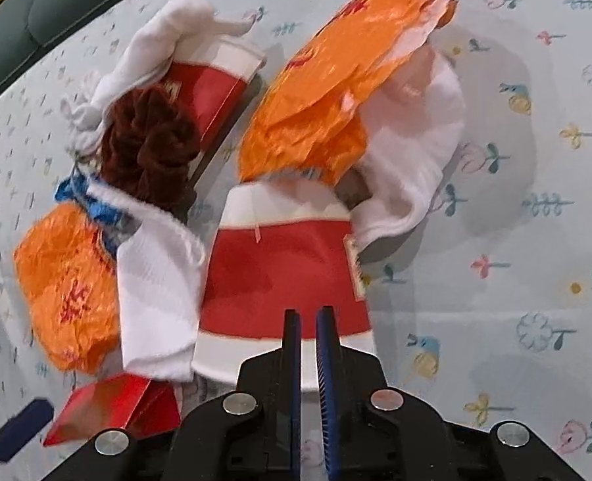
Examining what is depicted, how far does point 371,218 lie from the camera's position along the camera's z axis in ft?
0.58

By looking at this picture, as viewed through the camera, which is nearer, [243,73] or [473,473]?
[473,473]

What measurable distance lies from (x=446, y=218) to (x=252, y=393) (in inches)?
5.20

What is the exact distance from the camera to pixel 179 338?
19.4 cm

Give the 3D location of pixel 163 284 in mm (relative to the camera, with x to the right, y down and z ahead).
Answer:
(-68, 23, 203)

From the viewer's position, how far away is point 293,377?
91mm

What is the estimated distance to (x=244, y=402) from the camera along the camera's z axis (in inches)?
3.06

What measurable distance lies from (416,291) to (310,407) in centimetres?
7.5

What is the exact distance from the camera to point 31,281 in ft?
0.87

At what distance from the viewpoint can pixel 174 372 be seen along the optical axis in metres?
0.19

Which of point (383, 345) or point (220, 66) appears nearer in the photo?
point (383, 345)

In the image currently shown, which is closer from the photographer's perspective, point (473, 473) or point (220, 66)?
point (473, 473)

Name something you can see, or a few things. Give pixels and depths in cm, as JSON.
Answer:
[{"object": "paper cup", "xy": [287, 279], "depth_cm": 16.9}]

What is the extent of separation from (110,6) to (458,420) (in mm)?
931

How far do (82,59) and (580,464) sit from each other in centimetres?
53.3

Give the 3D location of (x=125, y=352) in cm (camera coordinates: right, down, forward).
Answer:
(-9.0, 6.0, 19.7)

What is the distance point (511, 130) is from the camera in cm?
17.5

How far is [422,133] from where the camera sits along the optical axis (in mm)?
168
